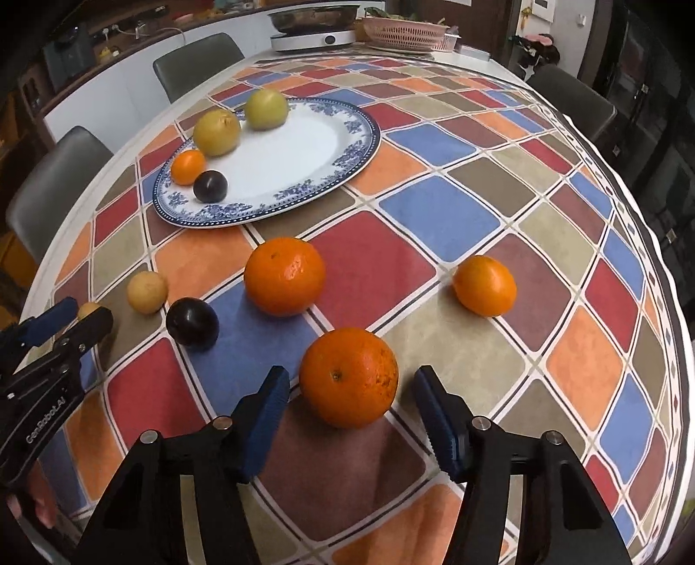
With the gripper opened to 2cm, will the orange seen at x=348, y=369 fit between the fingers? no
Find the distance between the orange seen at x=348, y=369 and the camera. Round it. 9cm
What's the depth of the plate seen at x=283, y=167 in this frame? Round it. 19cm
